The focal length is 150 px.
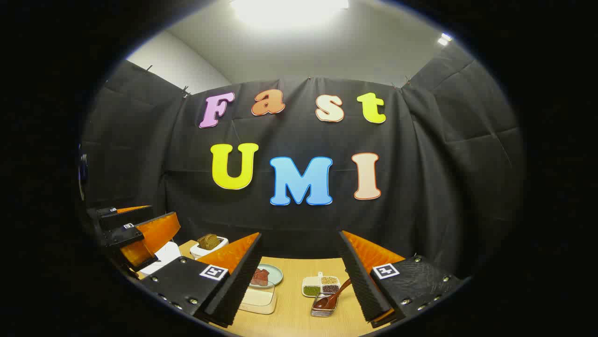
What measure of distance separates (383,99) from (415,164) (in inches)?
24.35

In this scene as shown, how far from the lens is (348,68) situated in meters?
1.707

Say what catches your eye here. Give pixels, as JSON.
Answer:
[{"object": "small clear holder", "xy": [322, 308]}, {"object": "wooden table", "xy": [294, 318]}, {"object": "white rounded appliance", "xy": [161, 256]}]

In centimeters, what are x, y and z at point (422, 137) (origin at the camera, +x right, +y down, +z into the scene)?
(81.3, -25.2, 73.3)

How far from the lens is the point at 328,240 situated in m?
0.760

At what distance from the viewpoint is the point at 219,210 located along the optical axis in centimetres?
78.3

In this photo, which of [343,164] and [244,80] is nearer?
[343,164]

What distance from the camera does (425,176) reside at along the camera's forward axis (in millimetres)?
670

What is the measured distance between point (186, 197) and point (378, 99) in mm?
1586

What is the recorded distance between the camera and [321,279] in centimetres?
47.6

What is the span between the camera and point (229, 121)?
86.9cm

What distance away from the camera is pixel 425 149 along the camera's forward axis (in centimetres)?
70.8

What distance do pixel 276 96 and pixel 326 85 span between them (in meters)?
0.394

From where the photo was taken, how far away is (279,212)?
790mm

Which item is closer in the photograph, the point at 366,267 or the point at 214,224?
the point at 366,267

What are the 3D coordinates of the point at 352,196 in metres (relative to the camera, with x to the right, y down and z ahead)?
(0.294, 0.163, 0.797)

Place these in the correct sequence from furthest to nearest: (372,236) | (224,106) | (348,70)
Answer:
(348,70) → (224,106) → (372,236)

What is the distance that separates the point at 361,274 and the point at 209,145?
1.034 metres
